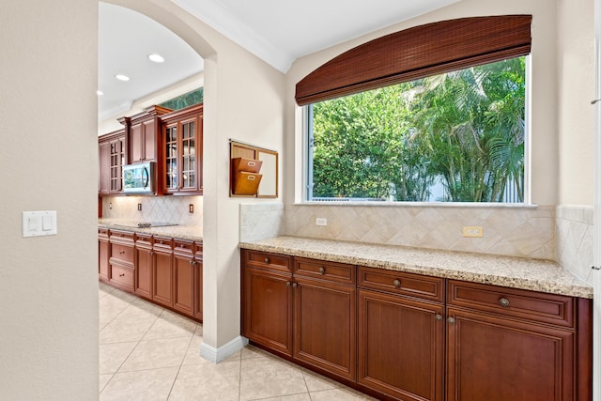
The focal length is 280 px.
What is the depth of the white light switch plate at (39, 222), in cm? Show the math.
Edge pixels: (22, 223), (57, 223)
Actual size ~ 16.0 cm
Size in pixels = 57 - 22 = 35 px
Depth = focal length * actual size / size in pixels = 280 * 16.0 / 35 = 128.0 cm
